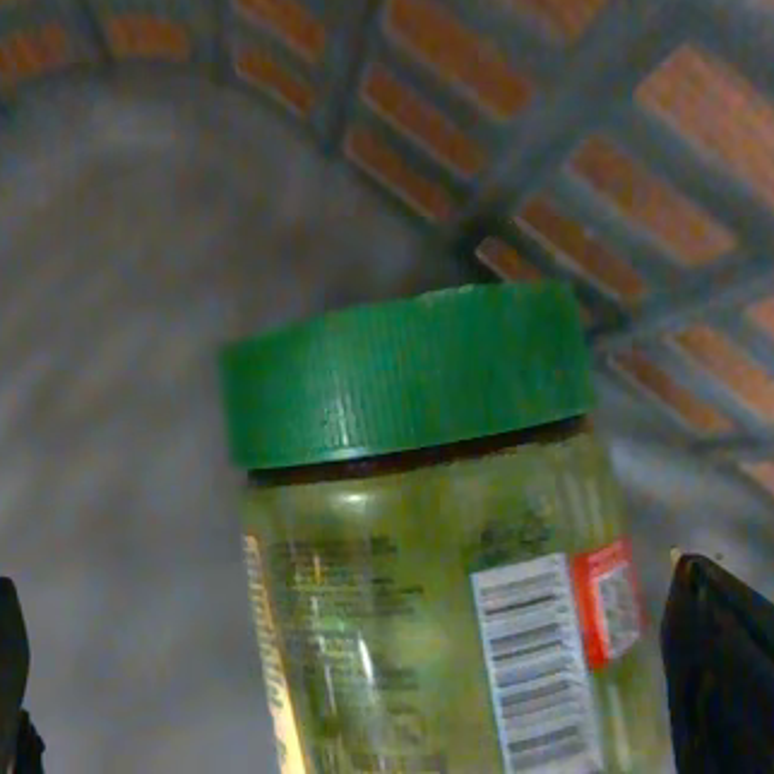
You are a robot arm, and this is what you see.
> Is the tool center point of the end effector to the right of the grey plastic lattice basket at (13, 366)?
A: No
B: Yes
B
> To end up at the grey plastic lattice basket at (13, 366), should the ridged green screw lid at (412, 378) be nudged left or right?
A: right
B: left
B
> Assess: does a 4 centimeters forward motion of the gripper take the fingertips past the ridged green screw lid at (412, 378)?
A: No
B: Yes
B
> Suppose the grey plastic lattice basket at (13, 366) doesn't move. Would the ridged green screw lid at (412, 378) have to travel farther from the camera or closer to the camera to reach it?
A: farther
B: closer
A
